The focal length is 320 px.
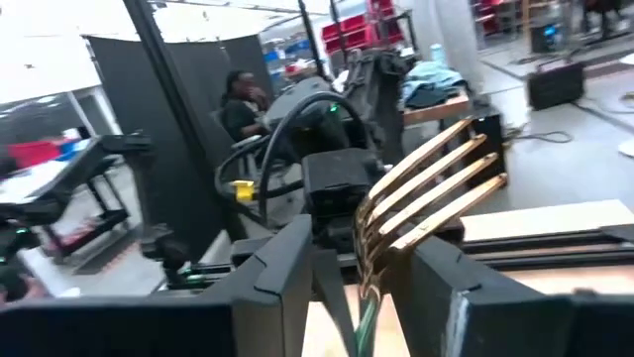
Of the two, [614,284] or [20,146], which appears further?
[20,146]

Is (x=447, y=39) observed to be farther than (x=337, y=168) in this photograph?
Yes

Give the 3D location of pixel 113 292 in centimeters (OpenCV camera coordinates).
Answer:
(-170.0, 97.2, 273.2)

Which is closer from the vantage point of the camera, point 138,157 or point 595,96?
point 138,157

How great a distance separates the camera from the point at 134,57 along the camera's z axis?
2393 mm

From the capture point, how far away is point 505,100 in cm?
409.5

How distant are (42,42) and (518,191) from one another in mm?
4892

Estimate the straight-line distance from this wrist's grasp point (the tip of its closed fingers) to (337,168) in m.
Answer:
0.14

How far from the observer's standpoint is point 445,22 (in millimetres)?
2934

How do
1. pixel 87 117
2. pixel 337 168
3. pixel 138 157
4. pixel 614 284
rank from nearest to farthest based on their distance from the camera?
pixel 337 168
pixel 614 284
pixel 138 157
pixel 87 117

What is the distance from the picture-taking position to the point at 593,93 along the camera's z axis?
3.64 meters

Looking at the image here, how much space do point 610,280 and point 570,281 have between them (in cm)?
5.2

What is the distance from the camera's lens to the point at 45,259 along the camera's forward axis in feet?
12.96

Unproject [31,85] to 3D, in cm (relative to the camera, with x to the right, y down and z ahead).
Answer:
(-307.8, -99.9, 350.5)

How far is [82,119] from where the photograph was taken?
3.78 m

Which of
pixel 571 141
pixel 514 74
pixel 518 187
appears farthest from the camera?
pixel 514 74

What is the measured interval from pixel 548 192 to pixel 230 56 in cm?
339.1

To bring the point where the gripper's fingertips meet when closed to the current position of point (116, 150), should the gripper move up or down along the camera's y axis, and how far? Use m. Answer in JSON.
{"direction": "up", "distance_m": 0.088}

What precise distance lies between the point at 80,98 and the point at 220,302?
4669mm

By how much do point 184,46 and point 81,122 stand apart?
1.65 m

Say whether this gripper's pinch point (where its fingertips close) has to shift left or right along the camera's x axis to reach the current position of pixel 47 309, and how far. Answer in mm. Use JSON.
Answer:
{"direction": "left", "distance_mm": 39}

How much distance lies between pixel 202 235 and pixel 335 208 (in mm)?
2707

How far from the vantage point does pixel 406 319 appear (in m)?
0.09

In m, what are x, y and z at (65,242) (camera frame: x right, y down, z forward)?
(-2.844, 0.745, 3.689)

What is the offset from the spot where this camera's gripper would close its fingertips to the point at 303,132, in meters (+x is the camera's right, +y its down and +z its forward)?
(-0.019, -0.057, 0.170)

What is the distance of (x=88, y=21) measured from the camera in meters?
3.74

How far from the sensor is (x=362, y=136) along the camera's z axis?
31.3 cm
